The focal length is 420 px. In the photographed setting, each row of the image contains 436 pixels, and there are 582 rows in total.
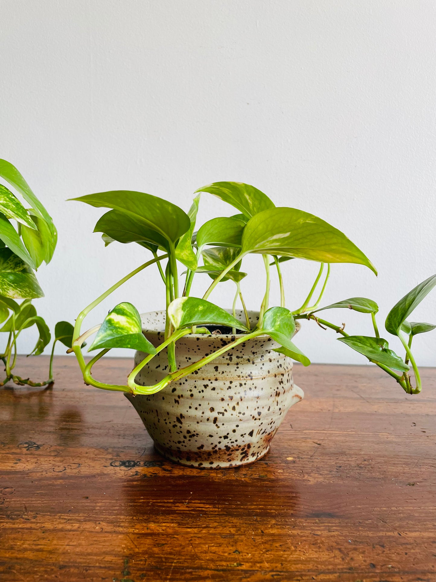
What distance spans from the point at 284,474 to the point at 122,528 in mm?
172

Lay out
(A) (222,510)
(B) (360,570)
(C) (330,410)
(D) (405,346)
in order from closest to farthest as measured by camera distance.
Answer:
(B) (360,570), (A) (222,510), (D) (405,346), (C) (330,410)

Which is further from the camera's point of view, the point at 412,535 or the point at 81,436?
the point at 81,436

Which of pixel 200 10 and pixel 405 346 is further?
pixel 200 10

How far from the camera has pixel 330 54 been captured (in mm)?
1051

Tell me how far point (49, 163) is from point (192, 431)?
0.91 metres

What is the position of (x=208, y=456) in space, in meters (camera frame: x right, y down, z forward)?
(-0.01, 0.16, 0.42)

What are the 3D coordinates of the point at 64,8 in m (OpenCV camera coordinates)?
(-0.38, -0.69, 1.04)

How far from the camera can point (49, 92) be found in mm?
1058

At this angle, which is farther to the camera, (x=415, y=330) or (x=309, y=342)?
(x=309, y=342)

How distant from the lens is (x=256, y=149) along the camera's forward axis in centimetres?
107

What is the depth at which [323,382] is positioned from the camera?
2.54ft

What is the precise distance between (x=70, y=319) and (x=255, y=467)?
84cm

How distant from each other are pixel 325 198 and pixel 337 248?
82 centimetres

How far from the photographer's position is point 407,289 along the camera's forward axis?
3.74 ft

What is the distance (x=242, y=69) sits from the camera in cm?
105

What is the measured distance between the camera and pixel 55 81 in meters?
1.05

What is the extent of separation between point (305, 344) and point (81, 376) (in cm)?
63

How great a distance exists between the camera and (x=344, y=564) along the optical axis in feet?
0.97

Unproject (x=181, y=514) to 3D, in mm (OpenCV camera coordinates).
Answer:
(-31, 185, 353)

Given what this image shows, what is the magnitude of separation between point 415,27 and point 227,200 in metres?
0.97

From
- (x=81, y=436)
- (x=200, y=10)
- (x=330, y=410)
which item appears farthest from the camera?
(x=200, y=10)

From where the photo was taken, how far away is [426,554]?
31cm
